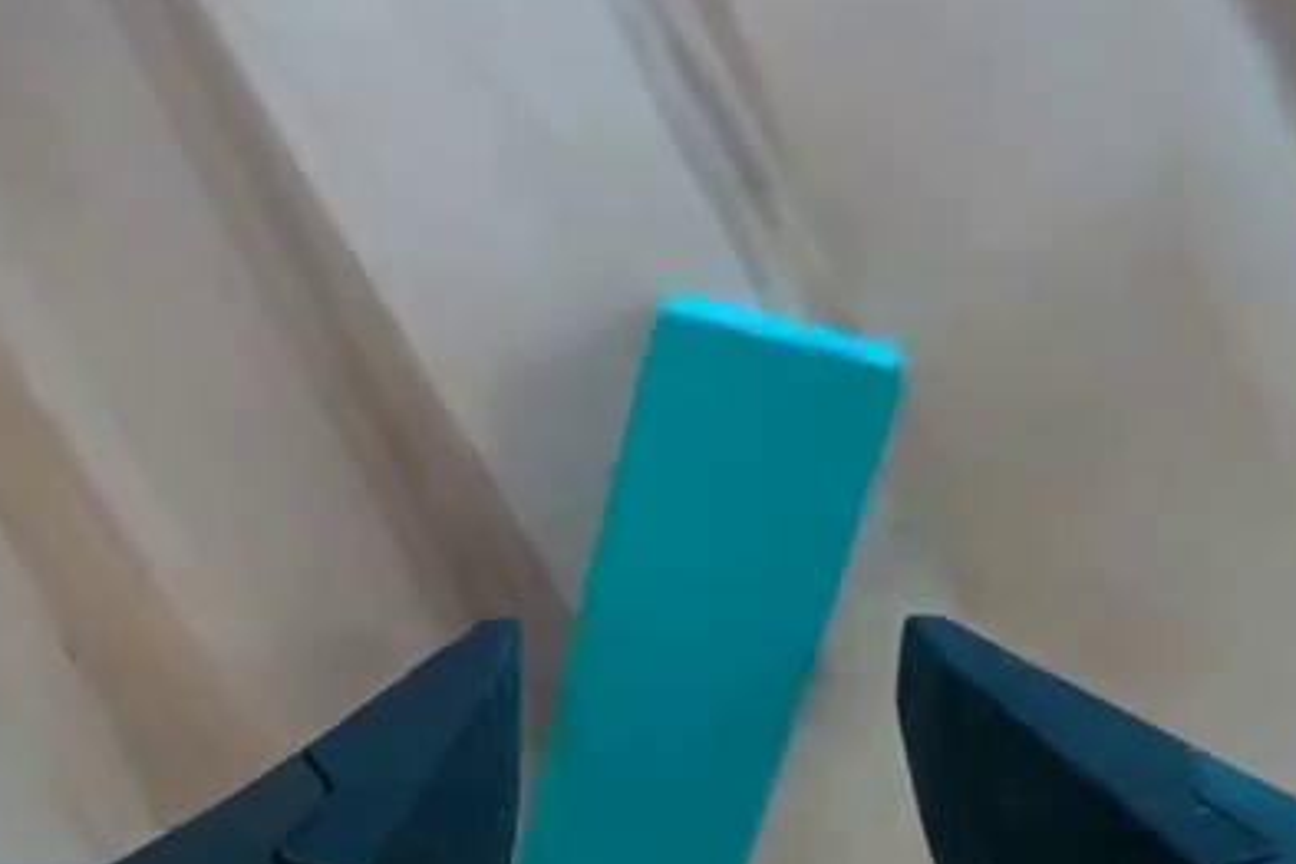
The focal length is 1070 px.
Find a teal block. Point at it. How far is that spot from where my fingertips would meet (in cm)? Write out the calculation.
Where the fingertips would meet: pixel (730, 659), depth ~ 10.9 cm
Teal block: pixel (760, 420), depth ~ 10.2 cm
Ahead = object depth - fingertip depth = 10.2 - 10.9 = -0.7 cm
Right of the fingertips ~ 0.2 cm
Down from the fingertips ~ -2.4 cm
Distance = sqrt(ahead**2 + right**2 + down**2) = sqrt((-0.7)**2 + 0.2**2 + (-2.4)**2) = 2.5 cm
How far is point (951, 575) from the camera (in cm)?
11.7
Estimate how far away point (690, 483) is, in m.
0.104
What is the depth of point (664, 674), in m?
0.109
